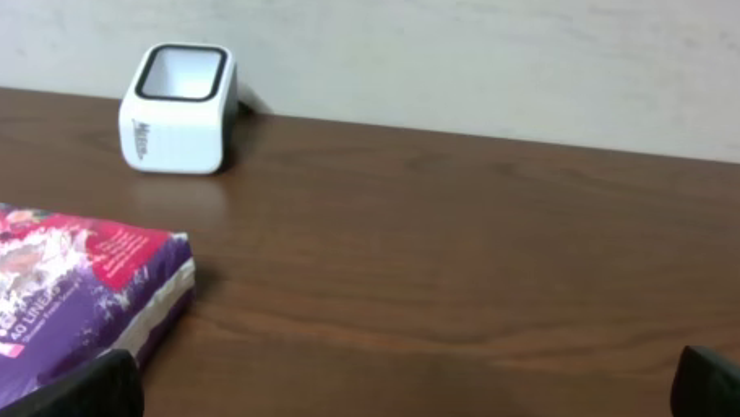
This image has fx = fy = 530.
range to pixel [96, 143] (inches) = 21
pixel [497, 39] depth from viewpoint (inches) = 21
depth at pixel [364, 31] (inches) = 22
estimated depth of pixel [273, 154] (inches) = 21
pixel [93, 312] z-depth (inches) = 10
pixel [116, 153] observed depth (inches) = 20
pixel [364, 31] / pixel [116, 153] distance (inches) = 11
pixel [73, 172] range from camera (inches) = 19
